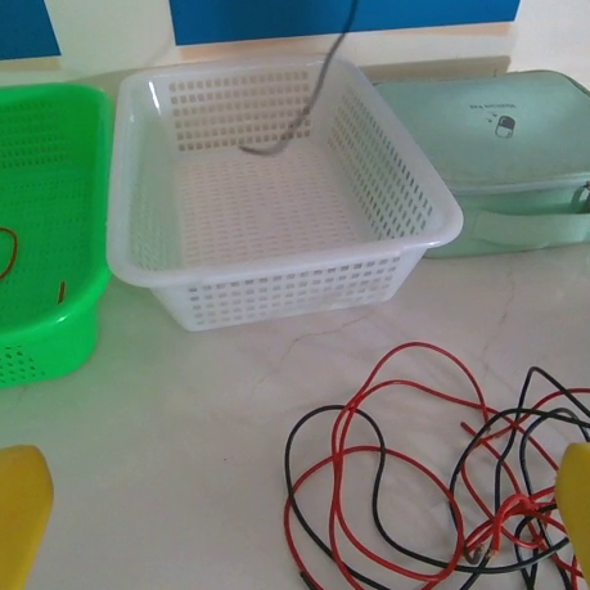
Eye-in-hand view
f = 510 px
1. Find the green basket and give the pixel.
(10, 348)
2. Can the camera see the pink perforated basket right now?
No.
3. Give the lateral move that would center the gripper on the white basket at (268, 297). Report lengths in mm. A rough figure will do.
23 to the left
